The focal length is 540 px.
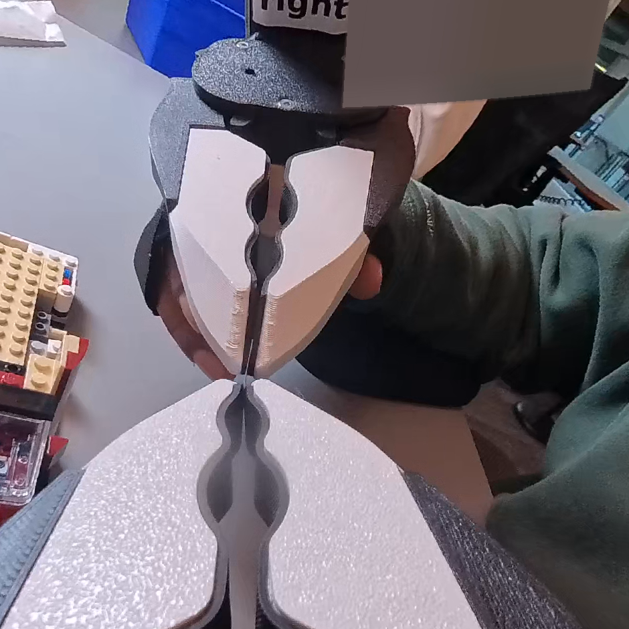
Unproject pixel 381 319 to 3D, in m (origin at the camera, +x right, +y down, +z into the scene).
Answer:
(0.042, 0.009, 0.391)

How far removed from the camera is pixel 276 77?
8.48 inches

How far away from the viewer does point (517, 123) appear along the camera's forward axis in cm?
118.2

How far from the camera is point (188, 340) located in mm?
203

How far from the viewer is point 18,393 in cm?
13.8

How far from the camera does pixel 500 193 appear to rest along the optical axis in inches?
50.99

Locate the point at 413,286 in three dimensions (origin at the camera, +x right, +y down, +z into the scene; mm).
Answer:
(58, -12, 359)

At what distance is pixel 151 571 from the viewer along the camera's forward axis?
0.223ft

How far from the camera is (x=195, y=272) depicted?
0.156 m

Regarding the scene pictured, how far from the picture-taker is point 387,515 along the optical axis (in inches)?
3.31

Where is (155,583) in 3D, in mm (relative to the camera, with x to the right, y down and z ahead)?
(-22, 37, 66)

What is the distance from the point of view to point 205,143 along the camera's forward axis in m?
0.190
